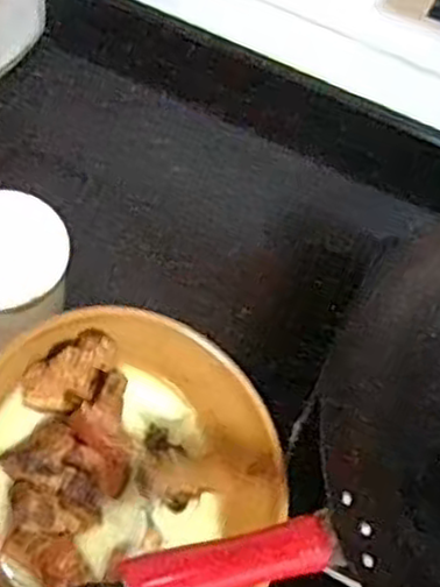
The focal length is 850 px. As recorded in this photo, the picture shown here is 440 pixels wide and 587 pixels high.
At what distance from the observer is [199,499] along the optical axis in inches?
23.86

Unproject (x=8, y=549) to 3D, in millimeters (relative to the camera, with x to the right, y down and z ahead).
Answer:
(-131, 158, 510)

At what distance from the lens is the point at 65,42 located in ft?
2.609

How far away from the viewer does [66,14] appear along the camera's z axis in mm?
786

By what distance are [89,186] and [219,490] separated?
1.178ft

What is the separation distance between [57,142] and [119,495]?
1.281 feet

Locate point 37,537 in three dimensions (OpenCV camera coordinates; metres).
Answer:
(-0.113, 0.151, 0.513)

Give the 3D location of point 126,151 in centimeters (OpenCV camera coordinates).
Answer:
(-9.4, -14.0, 83.6)

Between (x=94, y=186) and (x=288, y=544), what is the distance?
1.513 ft

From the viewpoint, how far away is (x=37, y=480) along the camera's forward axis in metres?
0.526

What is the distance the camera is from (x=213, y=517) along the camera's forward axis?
603 millimetres

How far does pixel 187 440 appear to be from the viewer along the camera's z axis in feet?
2.044

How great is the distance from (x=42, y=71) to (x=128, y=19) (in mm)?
95

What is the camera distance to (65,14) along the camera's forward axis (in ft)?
2.577

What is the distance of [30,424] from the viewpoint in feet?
1.821

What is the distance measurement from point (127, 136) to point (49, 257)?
0.252 m

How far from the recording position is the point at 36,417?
0.557m
